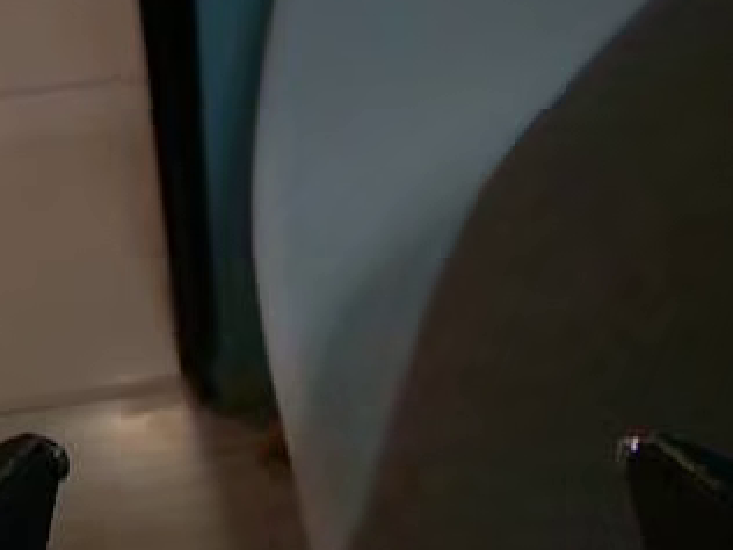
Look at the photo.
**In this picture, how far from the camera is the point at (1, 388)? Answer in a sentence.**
The z-distance from the camera to the point at (1, 388) is 903 mm.

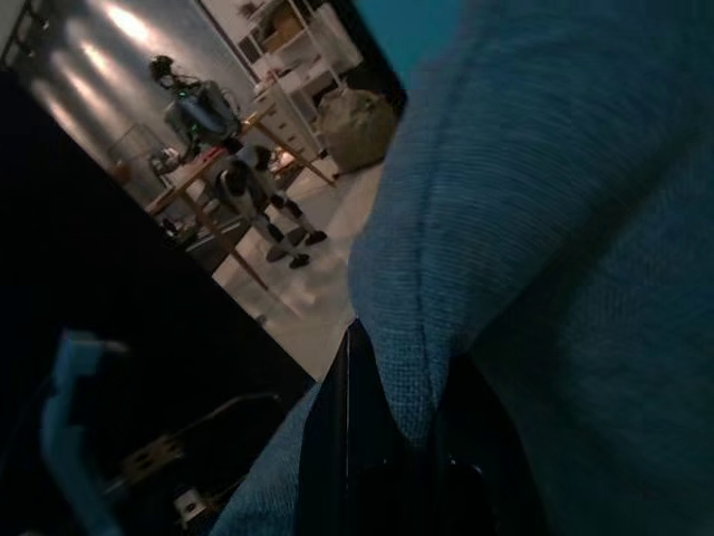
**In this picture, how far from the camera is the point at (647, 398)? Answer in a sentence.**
The z-distance from the camera to the point at (647, 398) is 91 mm.

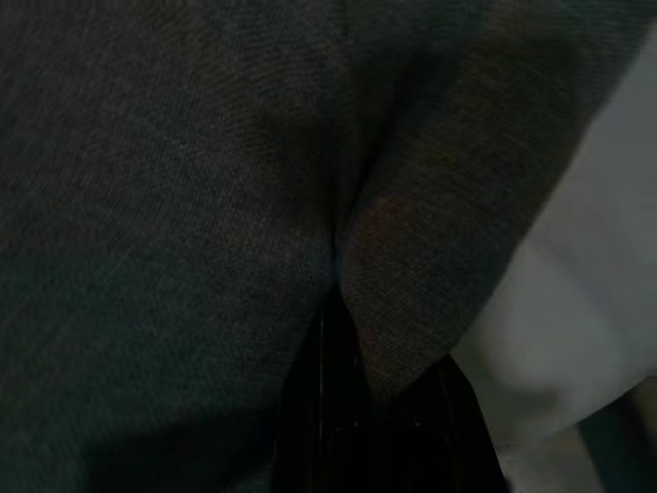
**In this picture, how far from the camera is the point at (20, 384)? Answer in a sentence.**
The z-distance from the camera to the point at (20, 384) is 72 mm.

